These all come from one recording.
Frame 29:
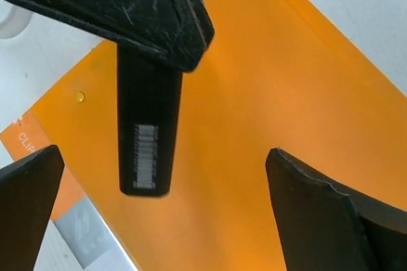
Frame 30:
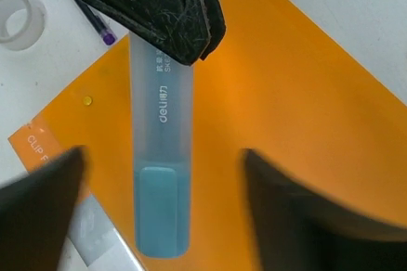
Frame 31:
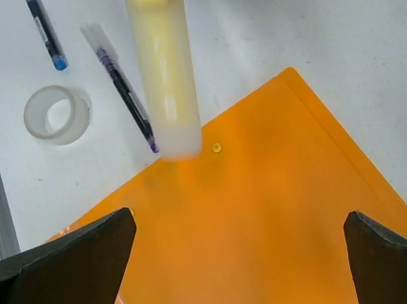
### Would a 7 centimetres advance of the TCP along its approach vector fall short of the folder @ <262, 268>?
No

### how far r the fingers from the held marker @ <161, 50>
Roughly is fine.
About 8 centimetres from the held marker @ <161, 50>.

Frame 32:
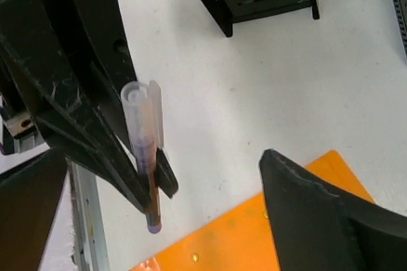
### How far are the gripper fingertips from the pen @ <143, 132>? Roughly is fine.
I'd put it at 2 centimetres.

